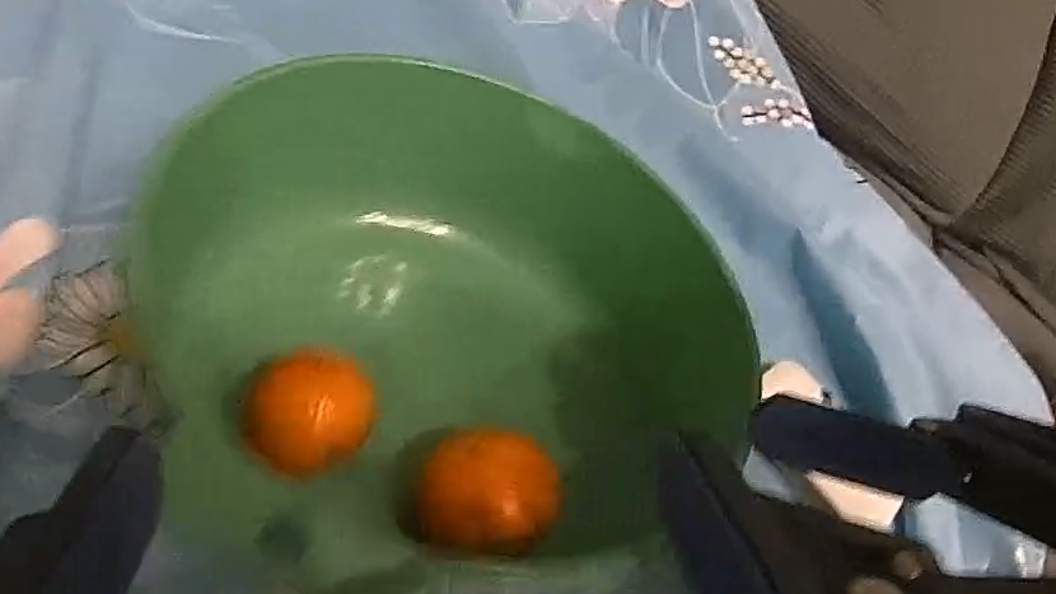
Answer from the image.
1. Should someone behind the camera, looking the same way, grab the bright orange at 313,400 with their left or right hand if they want to reach across their body?
right
2. Which way should the bright orange at 313,400 slide to get farther from the centre of the photo, left or right?
left
